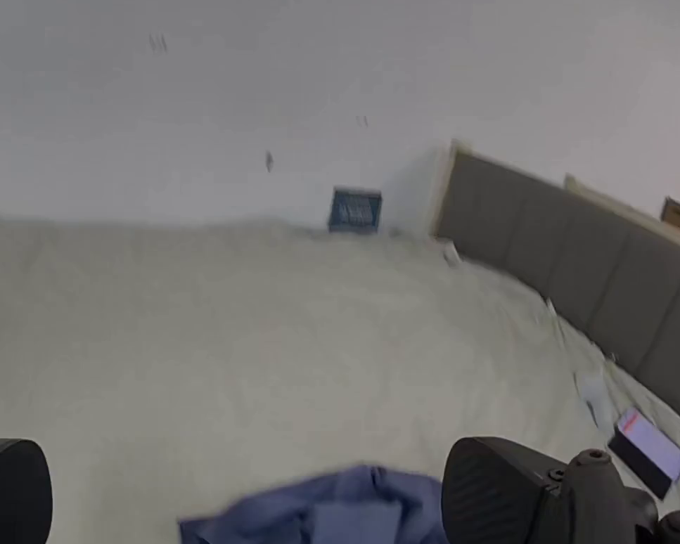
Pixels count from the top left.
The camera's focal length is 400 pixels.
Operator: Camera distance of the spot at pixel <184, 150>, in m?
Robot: The spot at pixel <184, 150> appears at a camera distance of 0.770 metres.
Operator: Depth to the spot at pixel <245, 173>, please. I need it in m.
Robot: From the lens, the spot at pixel <245, 173> is about 0.838 metres away.
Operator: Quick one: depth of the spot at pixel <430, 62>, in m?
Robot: The spot at pixel <430, 62> has a depth from the camera of 0.899 metres.
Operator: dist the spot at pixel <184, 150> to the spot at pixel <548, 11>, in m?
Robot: Taking depth into account, the spot at pixel <184, 150> and the spot at pixel <548, 11> are 1.146 metres apart.
